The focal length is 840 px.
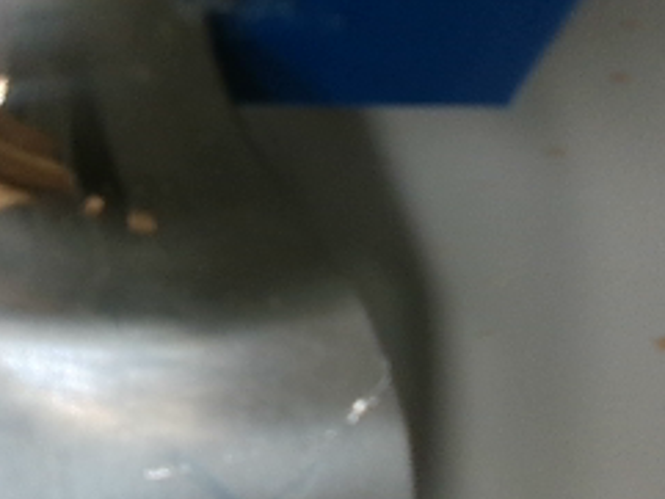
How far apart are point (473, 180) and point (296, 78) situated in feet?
0.071

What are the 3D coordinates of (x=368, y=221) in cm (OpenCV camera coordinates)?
(0.4, -0.3, 8.6)

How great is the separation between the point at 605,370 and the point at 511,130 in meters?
0.030

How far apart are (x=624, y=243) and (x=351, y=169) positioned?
3.0 centimetres

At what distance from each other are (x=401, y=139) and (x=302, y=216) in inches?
0.49

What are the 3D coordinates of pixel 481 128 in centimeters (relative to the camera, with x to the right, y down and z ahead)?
(1.5, -1.2, 8.4)

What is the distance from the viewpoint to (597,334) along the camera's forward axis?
93 mm

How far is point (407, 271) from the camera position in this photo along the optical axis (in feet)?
0.289

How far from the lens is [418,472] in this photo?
95mm

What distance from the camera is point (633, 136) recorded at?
0.283 ft

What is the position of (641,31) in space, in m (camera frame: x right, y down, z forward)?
(0.030, -0.021, 0.083)

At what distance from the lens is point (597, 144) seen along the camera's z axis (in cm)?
8.6

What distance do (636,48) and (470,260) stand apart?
0.086 feet

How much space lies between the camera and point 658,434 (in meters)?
0.098

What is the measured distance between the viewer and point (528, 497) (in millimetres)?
98

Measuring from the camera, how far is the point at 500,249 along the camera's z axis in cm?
8.9

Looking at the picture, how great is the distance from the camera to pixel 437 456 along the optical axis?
9.5 cm
